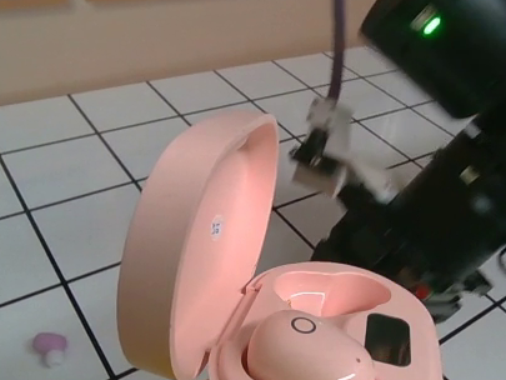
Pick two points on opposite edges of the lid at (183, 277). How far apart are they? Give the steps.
True size: about 4.3 cm
Edges: (157, 373), (230, 113)
Apparent size = sqrt((230 - 157)^2 + (373 - 113)^2) = 270 px
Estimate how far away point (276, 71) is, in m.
0.72
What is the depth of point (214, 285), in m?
0.10
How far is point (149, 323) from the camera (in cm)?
6.6
